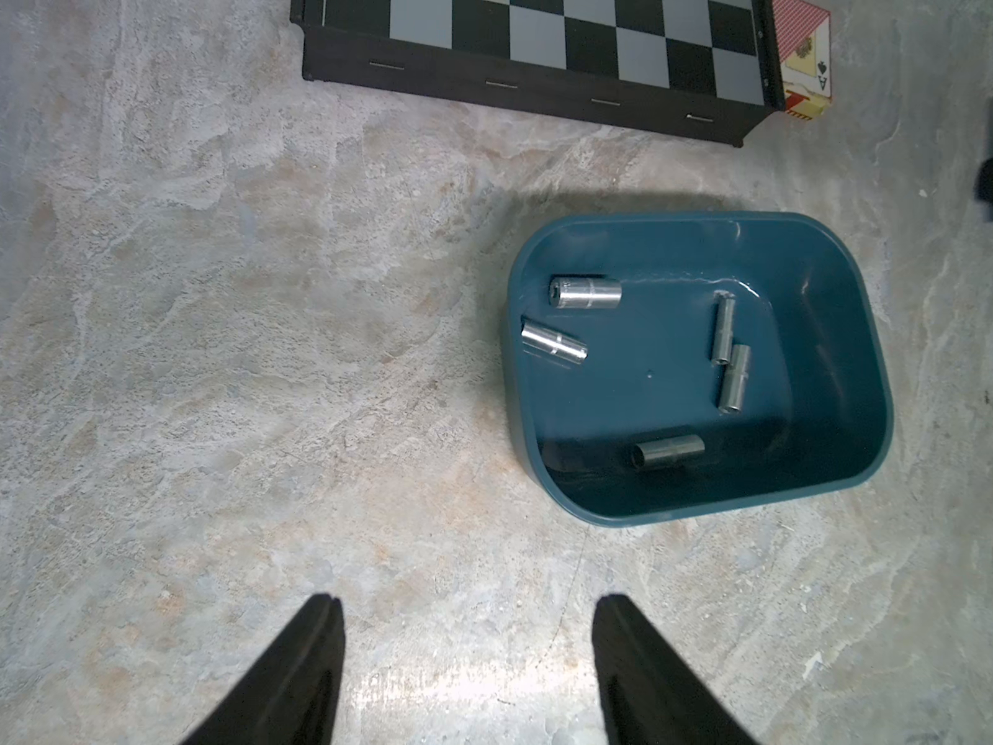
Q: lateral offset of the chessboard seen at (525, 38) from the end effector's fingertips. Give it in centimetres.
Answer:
right: 3.8
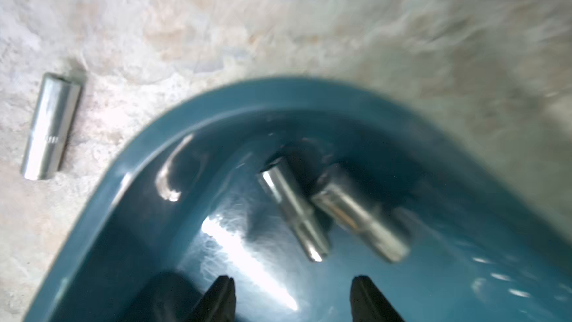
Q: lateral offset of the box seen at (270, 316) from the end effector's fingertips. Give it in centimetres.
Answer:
left: 1.3
